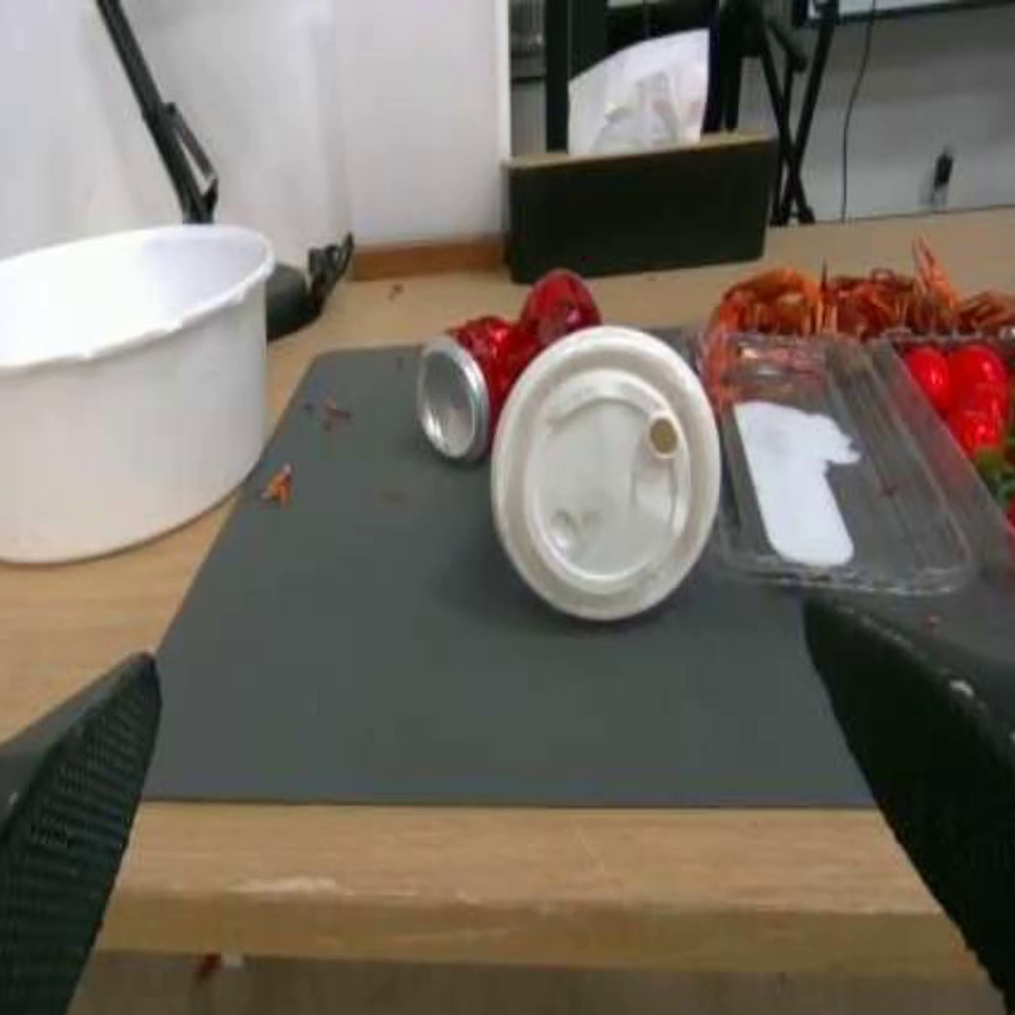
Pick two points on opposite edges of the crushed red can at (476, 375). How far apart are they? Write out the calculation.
Actual size ≈ 13.7 cm
Edge pixels: (425, 434), (567, 271)
Size in the image = √((567 - 425)² + (434 - 271)²) = 216 px
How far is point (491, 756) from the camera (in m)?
0.282
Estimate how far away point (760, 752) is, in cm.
26.8
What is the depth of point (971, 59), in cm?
238.2
